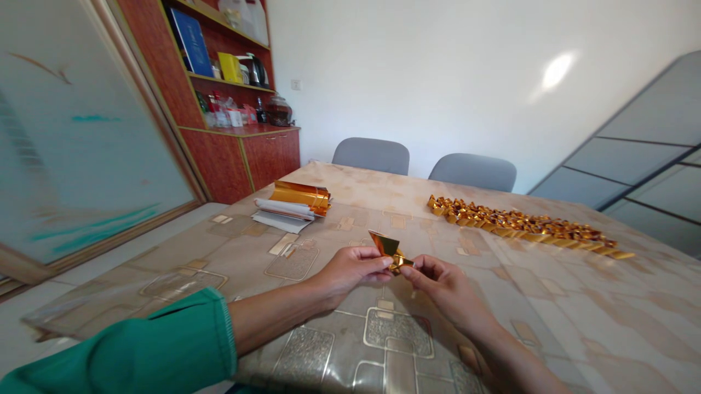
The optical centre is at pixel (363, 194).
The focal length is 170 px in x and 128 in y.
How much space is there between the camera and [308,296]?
18.8 centimetres

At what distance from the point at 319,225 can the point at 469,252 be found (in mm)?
353

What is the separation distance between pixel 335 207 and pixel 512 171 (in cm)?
89.0

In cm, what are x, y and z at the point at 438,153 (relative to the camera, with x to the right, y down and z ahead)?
(65.2, -47.6, 150.3)

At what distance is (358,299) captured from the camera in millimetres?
260

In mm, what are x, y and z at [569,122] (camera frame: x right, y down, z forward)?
(1810, -846, 1514)

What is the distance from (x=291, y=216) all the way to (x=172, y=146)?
1.352 meters

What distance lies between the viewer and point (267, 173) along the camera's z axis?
4.768 ft

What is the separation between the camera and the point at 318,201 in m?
0.466

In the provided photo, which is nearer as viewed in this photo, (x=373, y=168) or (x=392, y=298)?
(x=392, y=298)

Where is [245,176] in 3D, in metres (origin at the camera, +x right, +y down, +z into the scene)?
(-0.859, -0.177, 1.251)

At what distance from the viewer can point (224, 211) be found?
1.341ft

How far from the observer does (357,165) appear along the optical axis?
2.824 ft

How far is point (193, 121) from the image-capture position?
39.09 inches

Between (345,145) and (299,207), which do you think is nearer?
(299,207)

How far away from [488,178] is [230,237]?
1015mm

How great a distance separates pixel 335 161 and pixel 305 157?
1.157 meters

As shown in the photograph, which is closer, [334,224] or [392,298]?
[392,298]

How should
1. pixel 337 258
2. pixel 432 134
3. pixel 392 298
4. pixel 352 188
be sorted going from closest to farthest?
pixel 337 258 < pixel 392 298 < pixel 352 188 < pixel 432 134

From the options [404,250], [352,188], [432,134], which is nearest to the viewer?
[404,250]

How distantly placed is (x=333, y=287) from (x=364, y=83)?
1922 mm

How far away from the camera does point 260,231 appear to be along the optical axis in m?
0.361

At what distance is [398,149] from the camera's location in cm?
91.7
